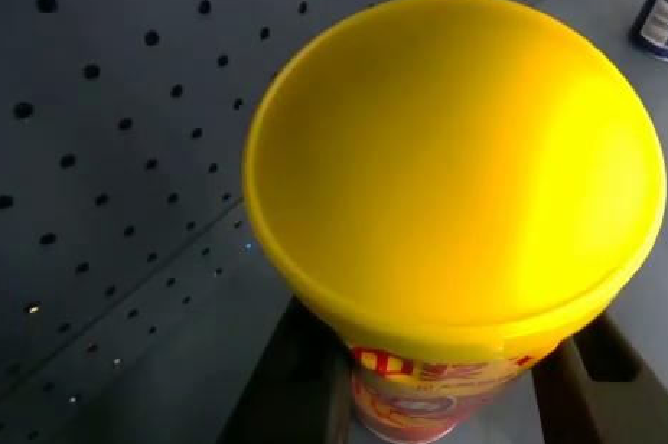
- 4.6 cm: is the yellow lid wider than that? Format: JSON
- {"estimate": true}
- Tell me the distance from the viewpoint to the yellow lid. Report lengths in cm. Format: JSON
- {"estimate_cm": 6.6}
